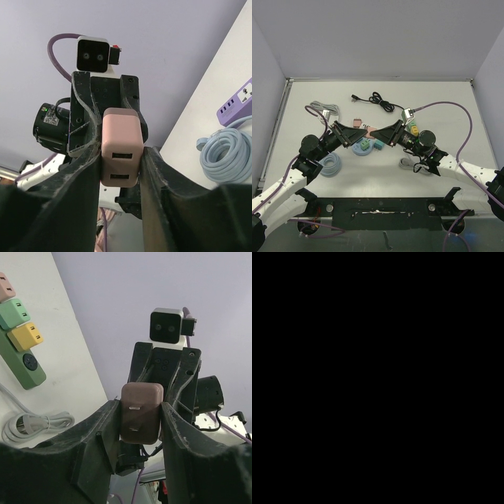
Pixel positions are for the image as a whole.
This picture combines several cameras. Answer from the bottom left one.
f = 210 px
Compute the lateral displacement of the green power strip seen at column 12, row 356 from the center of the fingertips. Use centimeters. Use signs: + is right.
-25
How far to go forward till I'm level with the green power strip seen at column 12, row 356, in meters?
0.19
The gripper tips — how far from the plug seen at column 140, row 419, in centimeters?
2
